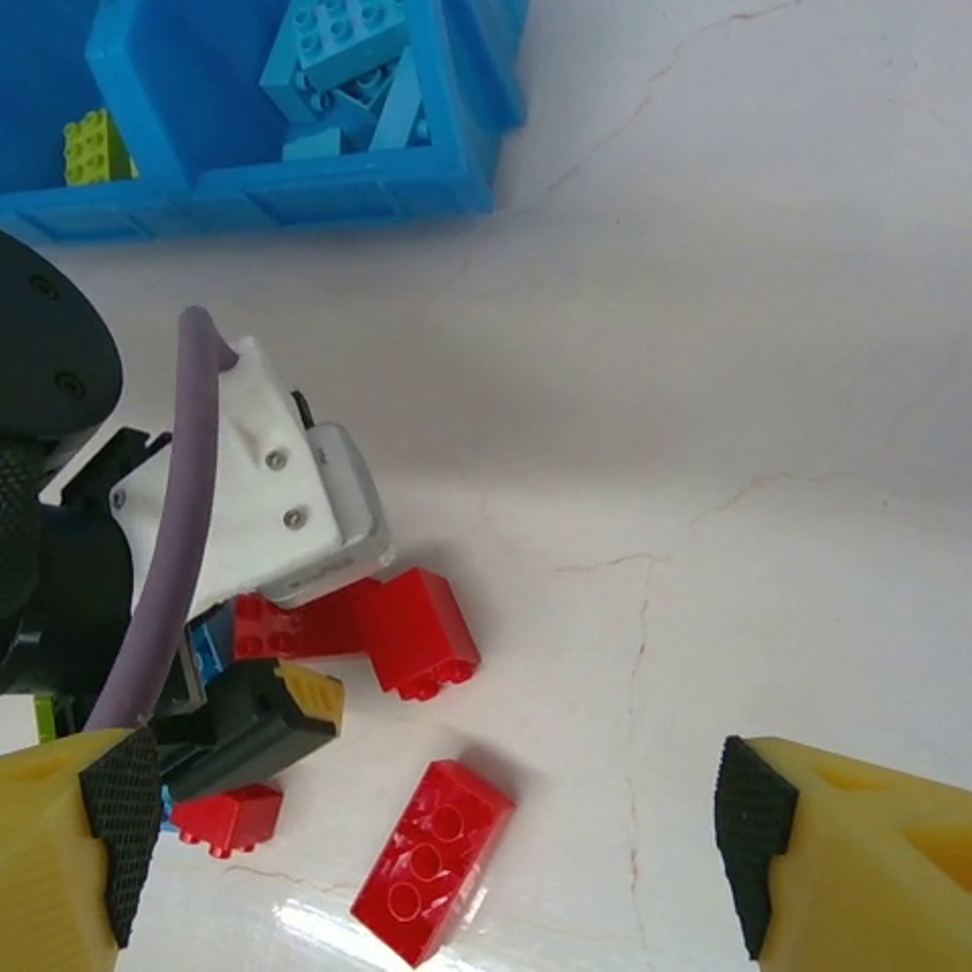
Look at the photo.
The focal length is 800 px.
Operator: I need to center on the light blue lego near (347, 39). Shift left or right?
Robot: Left
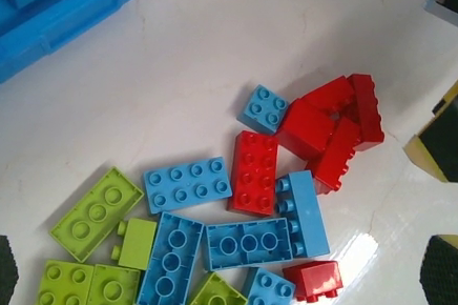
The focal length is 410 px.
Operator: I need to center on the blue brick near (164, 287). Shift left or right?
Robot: Left
